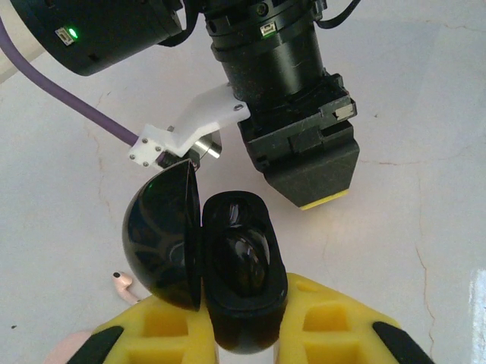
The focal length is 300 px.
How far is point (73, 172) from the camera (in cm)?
32.2
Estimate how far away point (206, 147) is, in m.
0.193
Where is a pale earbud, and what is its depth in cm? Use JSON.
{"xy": [122, 280], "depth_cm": 22.2}
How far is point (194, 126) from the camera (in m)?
0.176
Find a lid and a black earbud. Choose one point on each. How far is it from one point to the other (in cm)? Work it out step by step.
Lid: pixel (162, 216), depth: about 6.8 cm
Black earbud: pixel (240, 249), depth: about 7.0 cm
Offset in the image plane: about 1.9 cm
Depth offset = 7.0 - 6.8 = 0.2 cm
Straight-line distance = sqrt(offset in the image plane^2 + depth offset^2) = sqrt(1.9^2 + 0.2^2) = 1.9 cm
